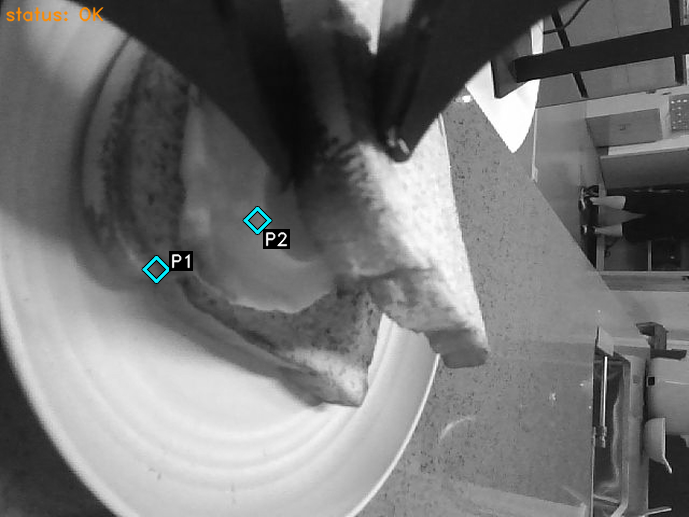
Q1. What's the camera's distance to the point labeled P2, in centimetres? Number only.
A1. 14.3

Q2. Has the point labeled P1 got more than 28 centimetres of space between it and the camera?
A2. no

